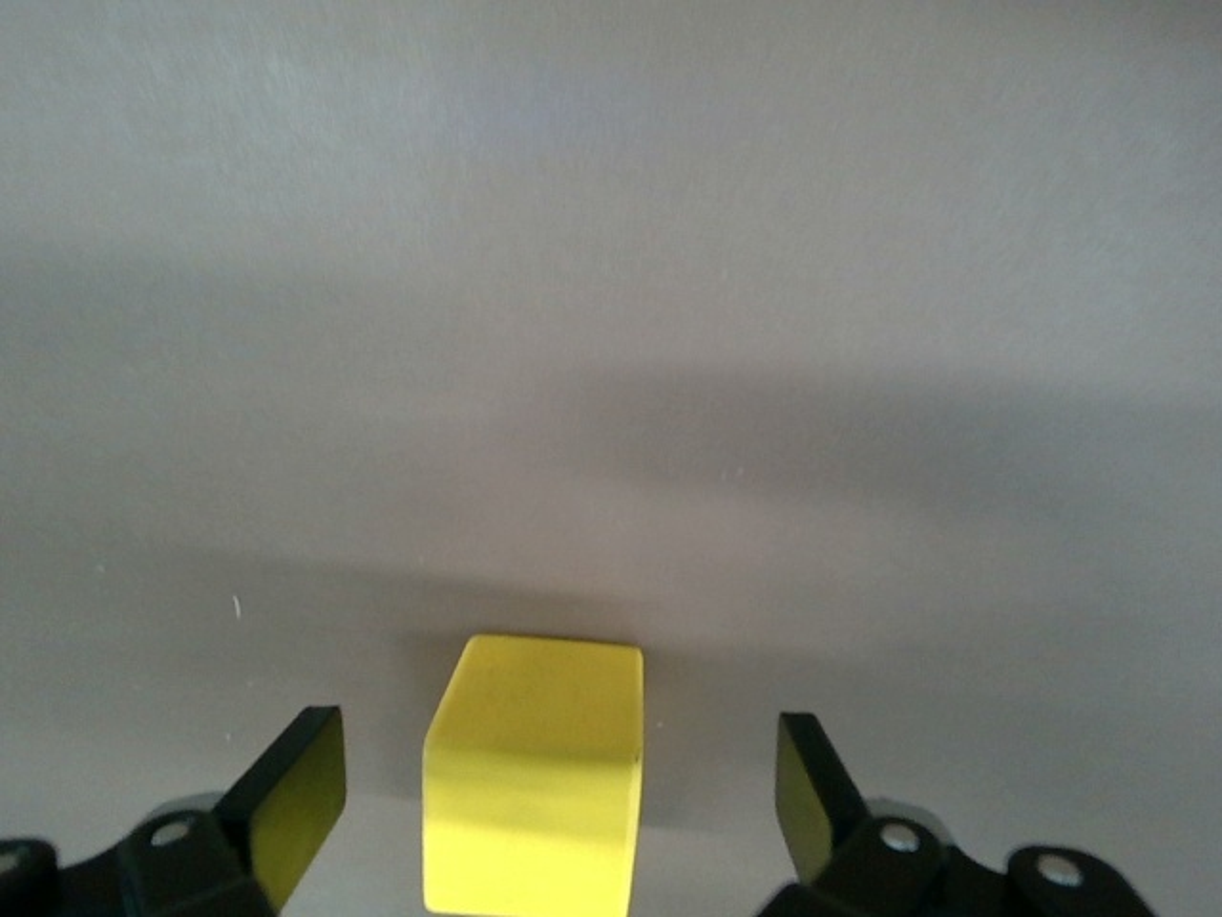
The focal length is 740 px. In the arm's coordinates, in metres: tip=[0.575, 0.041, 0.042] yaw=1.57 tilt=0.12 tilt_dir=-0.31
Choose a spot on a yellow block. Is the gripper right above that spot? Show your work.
Yellow block: pixel (537, 776)
Spot straight below the gripper: (571, 701)
Error right in the picture ≈ -0.006 m
Error up in the picture ≈ -0.008 m
Picture right, in the arm's axes = (cos(yaw), sin(yaw)) = (cos(1.57), sin(1.57)) = (0.001, 1.000)
Picture up, in the arm's axes = (-sin(yaw), cos(yaw)) = (-1.000, 0.001)
Move = error right · picture right + error up · picture up = -0.006 · (0.001, 1.000) + (-0.008) · (-1.000, 0.001) = (0.008, -0.006) m
Target = tip + move = (0.575, 0.041) + (0.008, -0.006) = (0.583, 0.035) m
Length of the move = √(0.008² + (-0.006)²) = 0.010 m
Lined up (within 0.02 m)? 0.010 < 0.02, so yes
